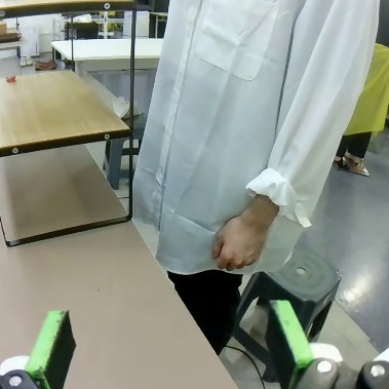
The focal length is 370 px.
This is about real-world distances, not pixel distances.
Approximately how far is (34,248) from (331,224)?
1.99 m

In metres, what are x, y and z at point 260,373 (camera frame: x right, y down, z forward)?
(0.266, 0.668, 1.275)

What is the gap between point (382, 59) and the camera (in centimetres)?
256.5

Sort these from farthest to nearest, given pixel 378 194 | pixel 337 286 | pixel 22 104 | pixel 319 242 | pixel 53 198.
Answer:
pixel 378 194 > pixel 319 242 > pixel 337 286 > pixel 53 198 > pixel 22 104

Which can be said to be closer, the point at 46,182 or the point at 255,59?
the point at 255,59

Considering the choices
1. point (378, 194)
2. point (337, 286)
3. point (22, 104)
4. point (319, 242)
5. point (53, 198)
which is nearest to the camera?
point (22, 104)

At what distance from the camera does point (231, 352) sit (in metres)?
1.34

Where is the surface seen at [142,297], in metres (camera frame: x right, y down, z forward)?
(-0.067, 0.134, 0.467)

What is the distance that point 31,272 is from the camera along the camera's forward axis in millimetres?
471

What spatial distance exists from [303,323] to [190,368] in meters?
0.87

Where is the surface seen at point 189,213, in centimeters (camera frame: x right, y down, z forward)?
(-0.9, 3.5, 70.3)

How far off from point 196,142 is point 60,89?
28.2 centimetres

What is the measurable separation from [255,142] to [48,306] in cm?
41.1

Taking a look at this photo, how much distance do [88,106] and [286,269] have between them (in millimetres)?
894

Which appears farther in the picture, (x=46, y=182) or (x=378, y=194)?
(x=378, y=194)

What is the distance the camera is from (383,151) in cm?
339.6

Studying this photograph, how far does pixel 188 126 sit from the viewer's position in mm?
636

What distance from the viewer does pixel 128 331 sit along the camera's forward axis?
416 millimetres

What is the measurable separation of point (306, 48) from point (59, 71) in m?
0.56

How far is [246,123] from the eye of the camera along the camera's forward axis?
1.976 ft

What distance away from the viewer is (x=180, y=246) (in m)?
0.74

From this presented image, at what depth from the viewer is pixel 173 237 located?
737mm

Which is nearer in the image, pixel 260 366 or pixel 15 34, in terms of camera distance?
pixel 260 366
